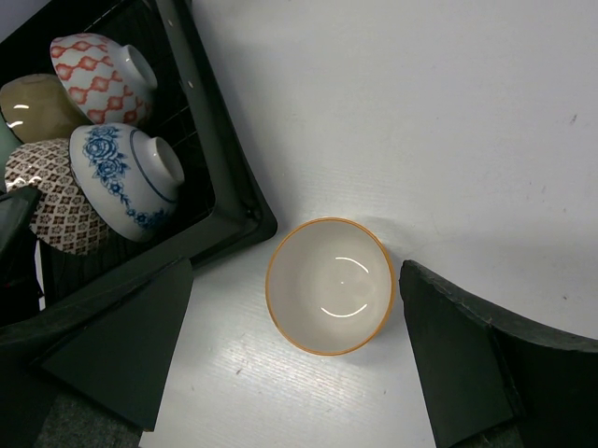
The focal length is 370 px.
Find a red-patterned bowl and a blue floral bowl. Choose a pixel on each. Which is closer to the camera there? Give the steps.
Red-patterned bowl: pixel (98, 79), depth: about 34.7 cm
Blue floral bowl: pixel (126, 177), depth: about 30.0 cm
Compare the depths: 30.0 < 34.7
Closer to the camera: blue floral bowl
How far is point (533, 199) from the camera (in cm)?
30.8
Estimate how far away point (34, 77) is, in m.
0.375
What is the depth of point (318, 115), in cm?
40.6
